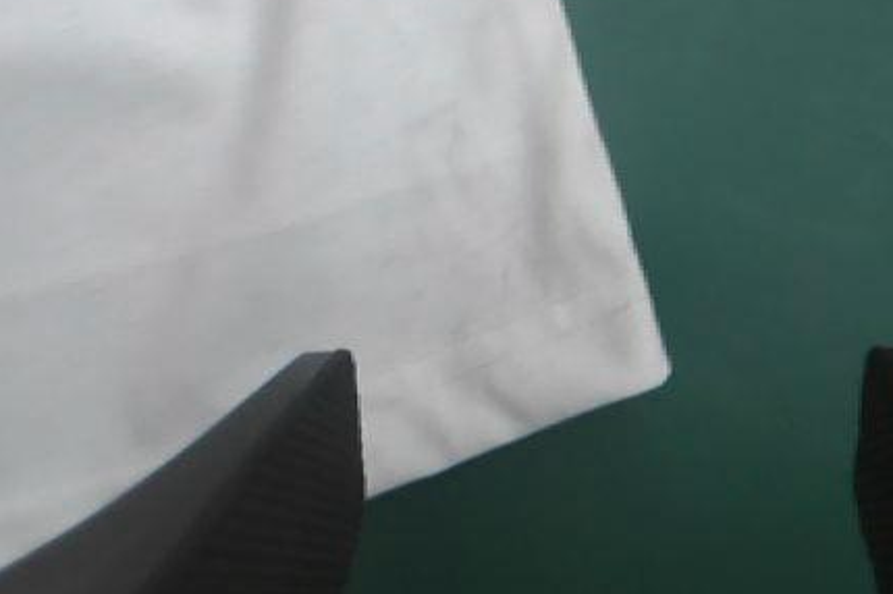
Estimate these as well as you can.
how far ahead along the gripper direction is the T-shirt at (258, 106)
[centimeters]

8.3 cm

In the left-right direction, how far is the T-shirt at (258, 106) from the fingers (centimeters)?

6.5 cm left

